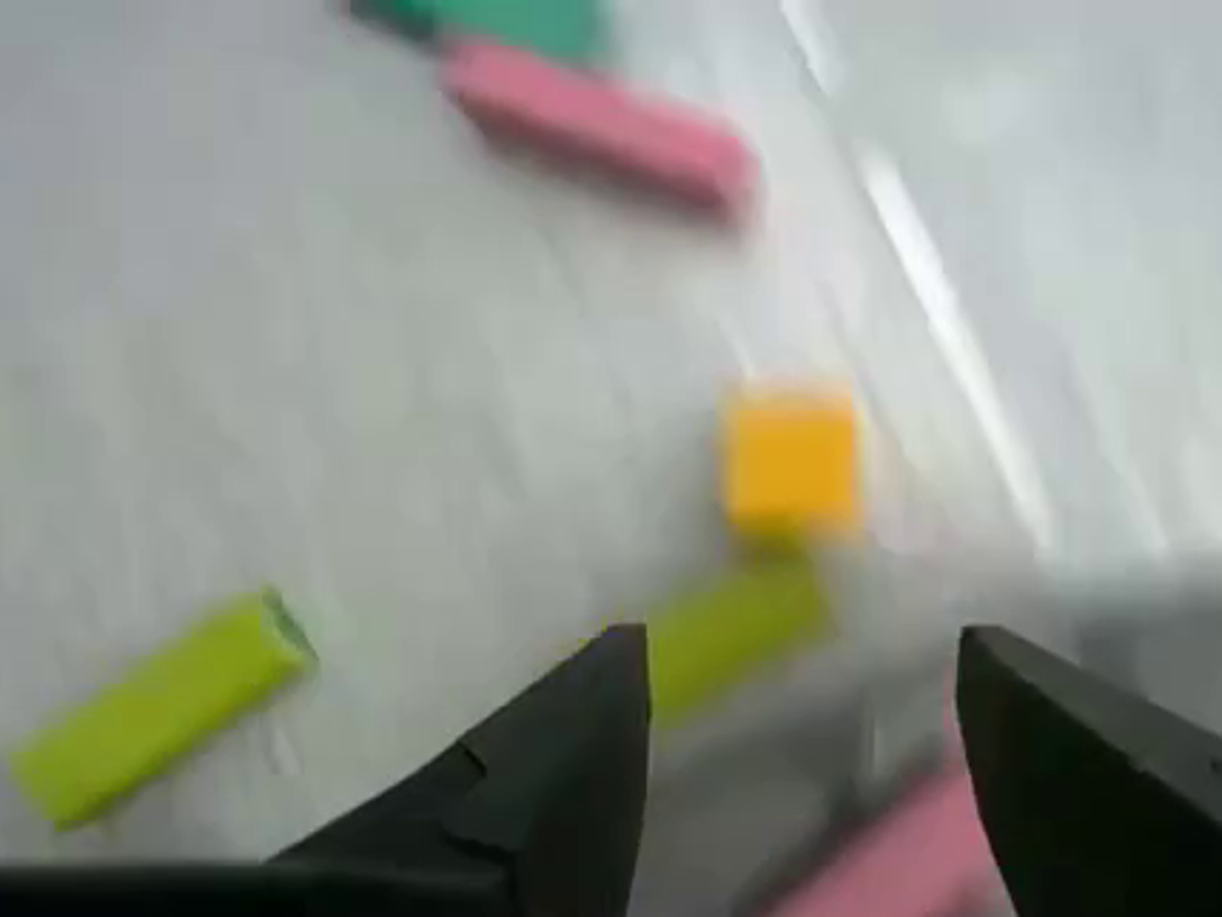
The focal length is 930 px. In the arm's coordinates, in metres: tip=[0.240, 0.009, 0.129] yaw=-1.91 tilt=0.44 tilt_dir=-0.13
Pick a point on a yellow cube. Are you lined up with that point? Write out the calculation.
Yellow cube: pixel (796, 465)
Spot straight below the gripper: (805, 624)
Offset right in the picture ~ -0.003 m
Offset up in the picture ~ 0.037 m
Picture right, in the arm's axes = (cos(yaw), sin(yaw)) = (cos(-1.91), sin(-1.91)) = (-0.333, -0.943)
Picture up, in the arm's axes = (-sin(yaw), cos(yaw)) = (0.943, -0.333)
Move = offset right * picture right + offset up * picture up = -0.003 * (-0.333, -0.943) + 0.037 * (0.943, -0.333) = (0.036, -0.009) m
Target = tip + move = (0.240, 0.009) + (0.036, -0.009) = (0.276, 0.000) m
Length of the move = sqrt(0.036**2 + (-0.009)**2) = 0.037 m
Lined up (within 0.02 m)? 0.037 >= 0.02, so no
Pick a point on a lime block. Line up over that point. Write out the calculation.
Lime block: pixel (730, 627)
Spot straight below the gripper: (805, 624)
Offset right in the picture ~ -0.019 m
Offset up in the picture ~ -0.001 m
Picture right, in the arm's axes = (cos(yaw), sin(yaw)) = (cos(-1.91), sin(-1.91)) = (-0.333, -0.943)
Picture up, in the arm's axes = (-sin(yaw), cos(yaw)) = (0.943, -0.333)
Move = offset right * picture right + offset up * picture up = -0.019 * (-0.333, -0.943) + (-0.001) * (0.943, -0.333) = (0.005, 0.018) m
Target = tip + move = (0.240, 0.009) + (0.005, 0.018) = (0.245, 0.027) m
Length of the move = sqrt(0.005**2 + 0.018**2) = 0.019 m
Lined up before moving (within 0.02 m)? 0.019 < 0.02, so yes
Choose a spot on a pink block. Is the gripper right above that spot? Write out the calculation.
Pink block: pixel (873, 898)
Spot straight below the gripper: (805, 624)
Offset right in the picture ~ 0.016 m
Offset up in the picture ~ -0.064 m
Picture right, in the arm's axes = (cos(yaw), sin(yaw)) = (cos(-1.91), sin(-1.91)) = (-0.333, -0.943)
Picture up, in the arm's axes = (-sin(yaw), cos(yaw)) = (0.943, -0.333)
Move = offset right * picture right + offset up * picture up = 0.016 * (-0.333, -0.943) + (-0.064) * (0.943, -0.333) = (-0.066, 0.006) m
Target = tip + move = (0.240, 0.009) + (-0.066, 0.006) = (0.174, 0.015) m
Length of the move = sqrt((-0.066)**2 + 0.006**2) = 0.066 m
Lined up (within 0.02 m)? 0.066 >= 0.02, so no
